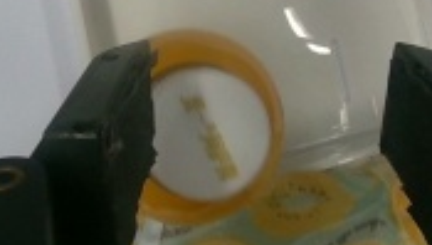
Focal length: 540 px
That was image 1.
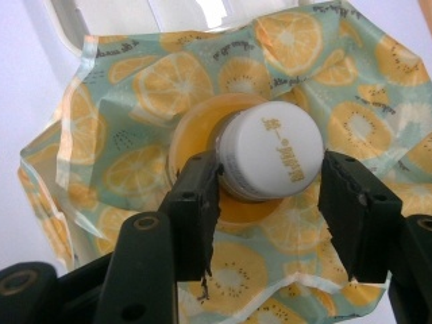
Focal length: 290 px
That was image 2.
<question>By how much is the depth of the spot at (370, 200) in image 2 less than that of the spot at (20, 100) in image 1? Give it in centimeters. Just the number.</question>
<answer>20.3</answer>
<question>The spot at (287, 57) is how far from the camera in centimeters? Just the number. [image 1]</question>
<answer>29.4</answer>
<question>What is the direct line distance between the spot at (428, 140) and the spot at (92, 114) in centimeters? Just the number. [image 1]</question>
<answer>5.4</answer>
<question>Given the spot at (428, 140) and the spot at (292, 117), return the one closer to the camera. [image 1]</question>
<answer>spot at (428, 140)</answer>
